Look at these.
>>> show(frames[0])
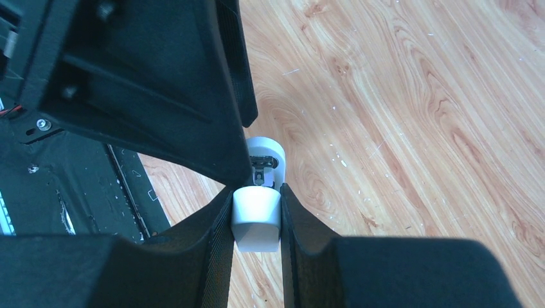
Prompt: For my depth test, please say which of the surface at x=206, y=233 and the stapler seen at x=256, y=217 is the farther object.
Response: The stapler seen at x=256, y=217 is farther.

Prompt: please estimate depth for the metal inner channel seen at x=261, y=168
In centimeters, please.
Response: I'd say 13.6 centimeters.

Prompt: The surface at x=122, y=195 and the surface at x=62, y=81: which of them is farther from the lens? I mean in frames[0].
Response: The surface at x=122, y=195 is further away.

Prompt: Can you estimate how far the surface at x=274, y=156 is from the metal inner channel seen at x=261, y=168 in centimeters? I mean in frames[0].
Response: Close to 1.0 centimeters.

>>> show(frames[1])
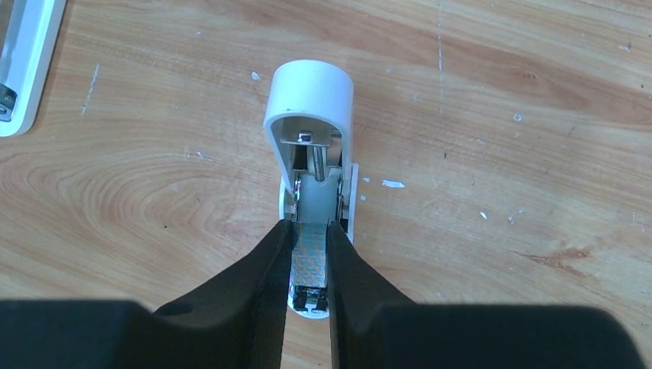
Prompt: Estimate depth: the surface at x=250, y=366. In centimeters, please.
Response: Maybe 6.6 centimeters.

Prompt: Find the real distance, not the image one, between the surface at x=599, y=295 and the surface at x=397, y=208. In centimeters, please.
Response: Around 8.9 centimeters, point to point.

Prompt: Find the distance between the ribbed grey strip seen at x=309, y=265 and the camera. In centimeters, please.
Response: Looks like 14.9 centimeters.

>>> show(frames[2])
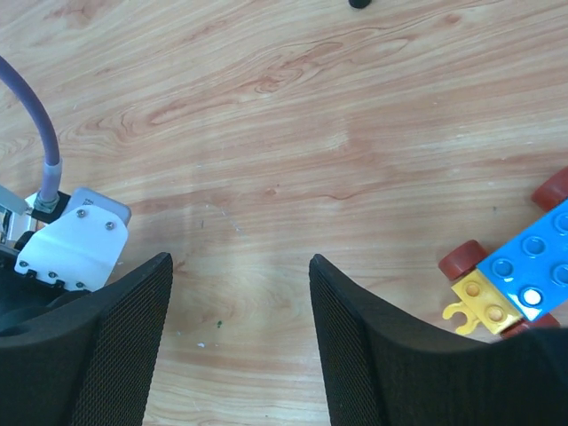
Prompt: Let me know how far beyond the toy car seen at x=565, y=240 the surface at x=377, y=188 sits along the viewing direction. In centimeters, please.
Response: About 10.6 centimeters.

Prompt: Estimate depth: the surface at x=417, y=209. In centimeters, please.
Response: The depth is 26.7 centimeters.

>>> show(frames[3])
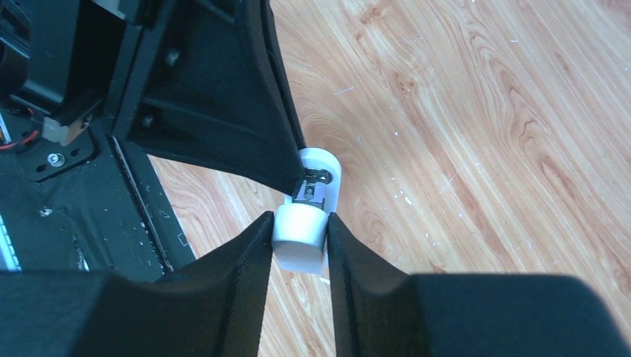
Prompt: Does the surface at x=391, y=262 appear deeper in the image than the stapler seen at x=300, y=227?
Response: yep

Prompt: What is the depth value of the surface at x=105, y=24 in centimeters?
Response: 9.7 centimeters or so.

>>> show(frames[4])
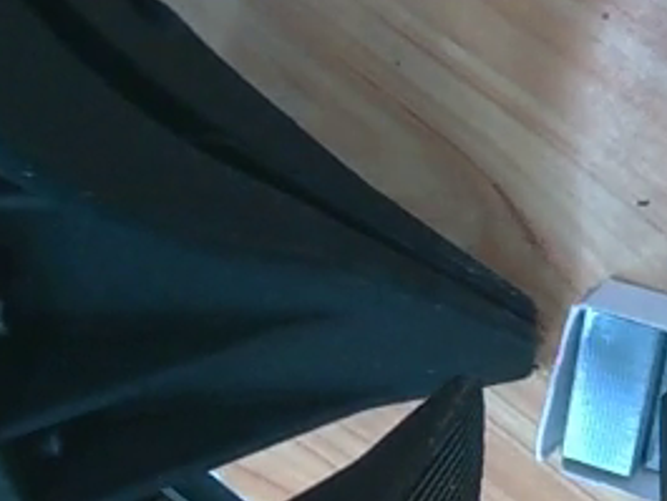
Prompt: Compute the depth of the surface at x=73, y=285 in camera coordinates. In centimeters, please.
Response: It's about 15.1 centimeters away.

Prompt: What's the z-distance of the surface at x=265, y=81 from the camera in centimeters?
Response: Maybe 20.2 centimeters.

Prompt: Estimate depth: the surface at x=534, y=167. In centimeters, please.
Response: Roughly 17.6 centimeters from the viewpoint.

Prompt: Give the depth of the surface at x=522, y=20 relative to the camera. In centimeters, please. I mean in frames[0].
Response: Estimated at 38.1 centimeters.

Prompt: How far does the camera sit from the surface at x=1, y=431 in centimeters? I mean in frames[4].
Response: That's 15.3 centimeters.

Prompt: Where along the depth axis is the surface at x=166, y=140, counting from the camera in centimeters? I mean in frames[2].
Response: 37.6 centimeters, roughly.

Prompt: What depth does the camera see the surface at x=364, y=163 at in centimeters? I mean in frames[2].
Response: Maybe 28.8 centimeters.

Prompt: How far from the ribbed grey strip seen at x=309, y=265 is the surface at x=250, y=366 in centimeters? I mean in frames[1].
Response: They're about 8.4 centimeters apart.

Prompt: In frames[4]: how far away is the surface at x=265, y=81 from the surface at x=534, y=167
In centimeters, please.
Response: That's roughly 5.3 centimeters.

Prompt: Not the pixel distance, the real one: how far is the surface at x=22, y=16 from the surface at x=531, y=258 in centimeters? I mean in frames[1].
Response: roughly 21.9 centimeters

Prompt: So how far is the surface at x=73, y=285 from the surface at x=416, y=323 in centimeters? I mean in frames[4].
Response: Straight line: 4.6 centimeters.

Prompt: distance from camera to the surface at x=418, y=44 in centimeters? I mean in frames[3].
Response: Depth: 35.0 centimeters.

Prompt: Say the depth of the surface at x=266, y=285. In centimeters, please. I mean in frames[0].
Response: The camera is 30.2 centimeters from the surface at x=266, y=285.

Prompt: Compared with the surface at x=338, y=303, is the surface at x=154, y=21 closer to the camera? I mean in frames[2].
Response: nope

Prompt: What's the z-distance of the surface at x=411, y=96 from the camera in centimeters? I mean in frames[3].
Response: Depth: 34.0 centimeters.

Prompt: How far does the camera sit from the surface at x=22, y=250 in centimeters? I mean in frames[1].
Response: 19.3 centimeters or so.

